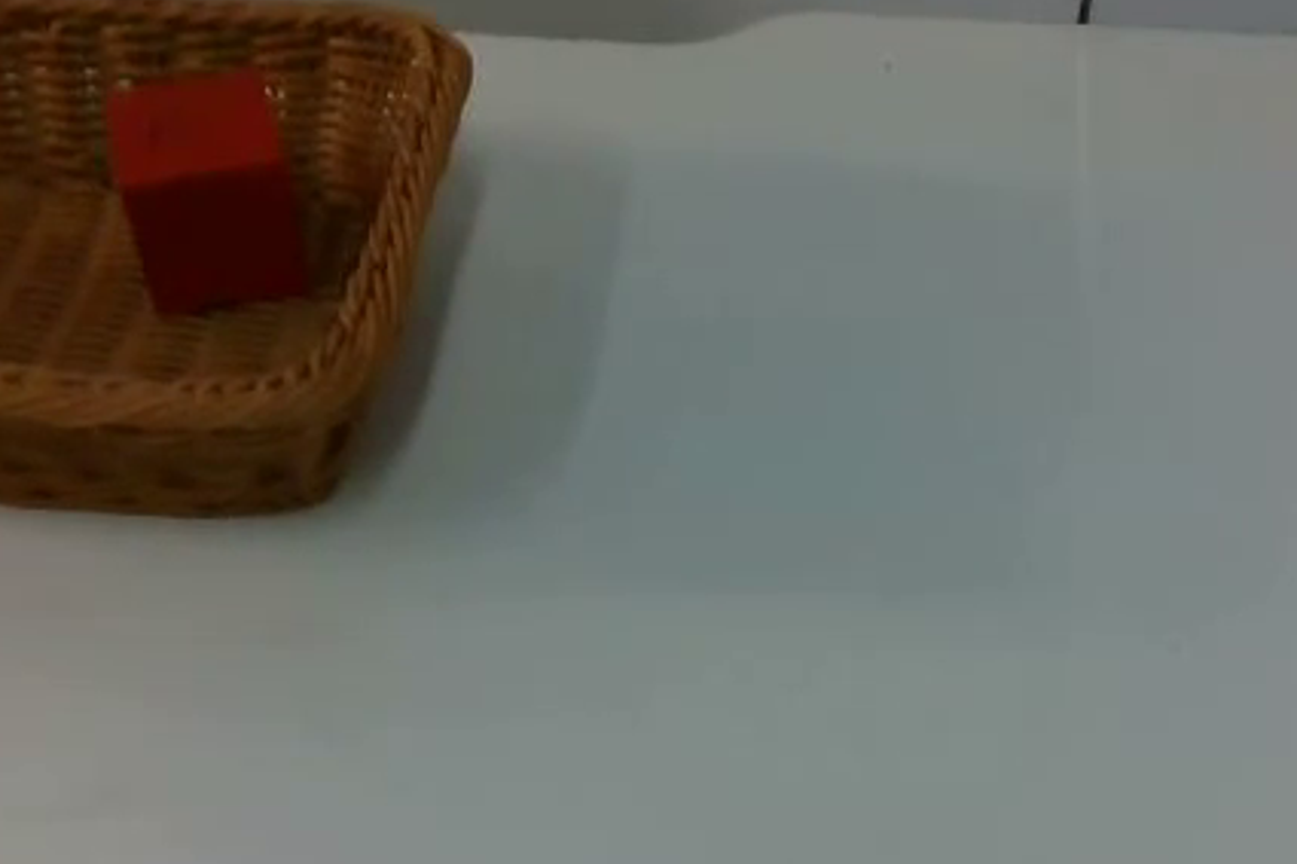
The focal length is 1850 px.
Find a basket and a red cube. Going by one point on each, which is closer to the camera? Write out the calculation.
Basket: at (74, 432), depth ≈ 49.1 cm
Red cube: at (209, 193), depth ≈ 55.3 cm
Depths: 49.1 < 55.3
Closer to the camera: basket
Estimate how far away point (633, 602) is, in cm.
52.3
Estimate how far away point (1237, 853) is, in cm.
46.8
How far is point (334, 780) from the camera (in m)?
0.48
